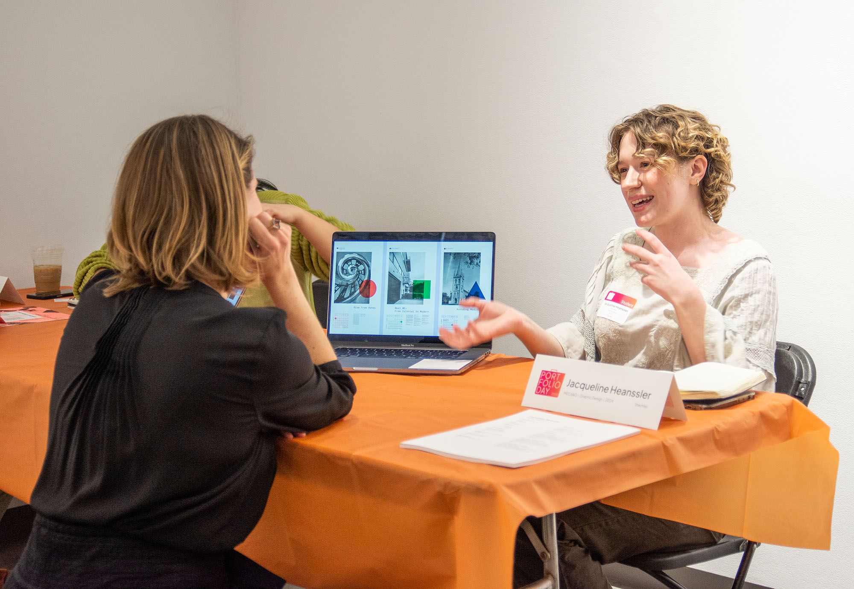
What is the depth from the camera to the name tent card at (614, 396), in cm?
112.9
